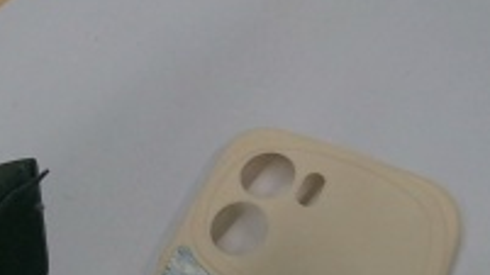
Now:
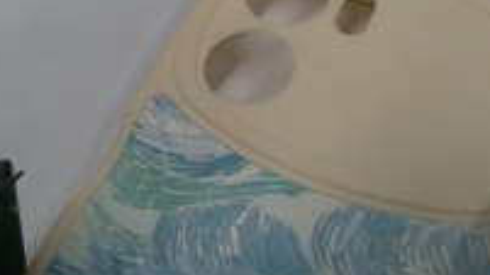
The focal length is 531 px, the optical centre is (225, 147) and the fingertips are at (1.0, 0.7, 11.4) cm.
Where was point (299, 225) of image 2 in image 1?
out of view
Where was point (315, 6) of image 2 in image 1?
[286, 181]
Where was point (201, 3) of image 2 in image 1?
[211, 179]
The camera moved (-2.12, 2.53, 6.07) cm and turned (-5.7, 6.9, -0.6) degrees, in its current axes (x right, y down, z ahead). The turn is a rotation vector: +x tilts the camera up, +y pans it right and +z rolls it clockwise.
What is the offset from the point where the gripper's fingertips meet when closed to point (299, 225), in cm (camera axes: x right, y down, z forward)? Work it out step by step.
In image 1: out of view, so can't triangulate
Depth ~ 9.2 cm
Right of the camera = (x - centre x) * depth / focal length = (299 - 225) * 9.2 / 531 = 1.3 cm
Down from the camera = (y - centre y) * depth / focal length = (225 - 147) * 9.2 / 531 = 1.4 cm
From the fingertips = (right, down, depth) - fingertips = (1.3, 1.4, 9.2) - (1.0, 0.7, 11.4) = (0.3, 0.7, -2.2) cm
If I closed now, would that point be between the fingertips? yes
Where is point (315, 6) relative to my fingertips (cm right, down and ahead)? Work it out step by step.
In image 1: (286, 181)
Lens distortion: small
Without the rotation = (286, 181) rotated by (5.7, -6.9, 0.6) degrees = (222, 128)
Disparity in y = 128 - 6 = 122 px
Pixels from centre = 128 - 147 = -19 px
Depth = (focal length * move down - pixels from centre * move ahead) / disparity = (531 * 2.53 - (-19) * 6.07) / 122 = (1343.43 - (-115.33)) / 122 = 1458.76 / 122 = 12.0 cm
Right of the camera = (x - centre x) * depth / focal length = (315 - 225) * 12.0 / 531 = 2.0 cm
Down from the camera = (y - centre y) * depth / focal length = (6 - 147) * 12.0 / 531 = -3.2 cm
From the fingertips = (right, down, depth) - fingertips = (2.0, -3.2, 12.0) - (1.0, 0.7, 11.4) = (1.0, -3.9, 0.6) cm
If I closed now, would that point be between the fingertips? no
